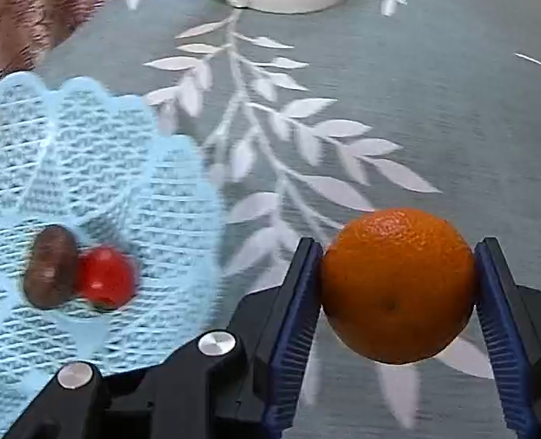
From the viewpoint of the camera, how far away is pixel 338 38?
15.30 inches

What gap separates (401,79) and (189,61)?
0.17 meters

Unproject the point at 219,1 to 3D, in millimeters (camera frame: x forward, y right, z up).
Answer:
(434, -57, 205)

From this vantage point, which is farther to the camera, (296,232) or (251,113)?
(251,113)

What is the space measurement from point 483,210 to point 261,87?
6.96 inches

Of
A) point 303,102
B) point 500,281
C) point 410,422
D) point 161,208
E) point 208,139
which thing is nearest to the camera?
point 500,281

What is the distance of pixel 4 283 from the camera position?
0.737 feet

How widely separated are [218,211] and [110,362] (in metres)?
0.09

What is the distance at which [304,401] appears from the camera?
0.661 ft

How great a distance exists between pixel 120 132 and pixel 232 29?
188 mm

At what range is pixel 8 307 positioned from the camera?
21.6cm

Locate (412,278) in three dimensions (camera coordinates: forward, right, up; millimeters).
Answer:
(102, 30, -13)

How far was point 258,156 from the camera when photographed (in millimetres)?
298

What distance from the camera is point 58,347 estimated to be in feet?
0.69

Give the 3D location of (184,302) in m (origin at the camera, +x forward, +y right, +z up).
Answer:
(0.203, -0.037, -0.035)

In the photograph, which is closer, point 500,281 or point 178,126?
point 500,281

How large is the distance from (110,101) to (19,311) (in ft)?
0.40

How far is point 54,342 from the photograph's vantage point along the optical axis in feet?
0.69

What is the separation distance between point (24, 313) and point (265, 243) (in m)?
0.13

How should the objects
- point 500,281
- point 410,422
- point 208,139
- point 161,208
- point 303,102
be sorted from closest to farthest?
point 500,281, point 410,422, point 161,208, point 208,139, point 303,102

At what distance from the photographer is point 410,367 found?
21.0 cm

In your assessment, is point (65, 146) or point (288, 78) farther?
point (288, 78)

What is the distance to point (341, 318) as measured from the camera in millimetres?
113
